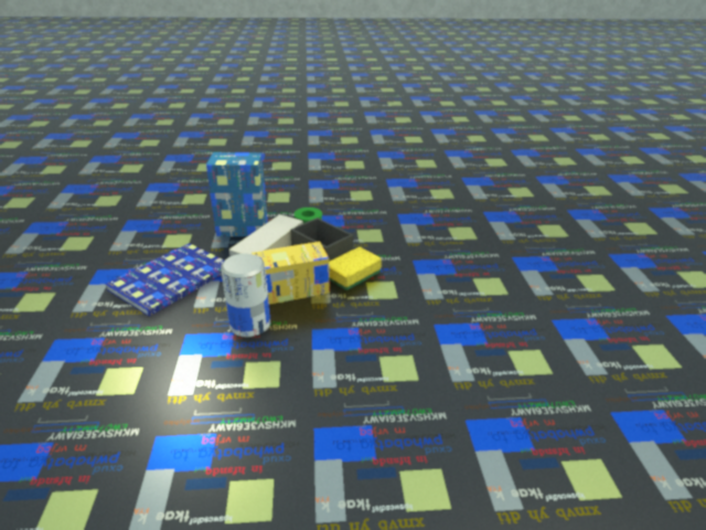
Which is farther out, the can @ [246, 295] or the spot at pixel [242, 208]? Tell me briefly.

Looks like the spot at pixel [242, 208].

What depth would a depth sensor at the camera report for the box @ [296, 272]? Measure in millimetres. Tell me briefly.

Close to 902 mm.

How far is the book @ [167, 278] from where the picture was taken? Measure in millimetres. Tell me briefly.

The camera is 959 mm from the book @ [167, 278].

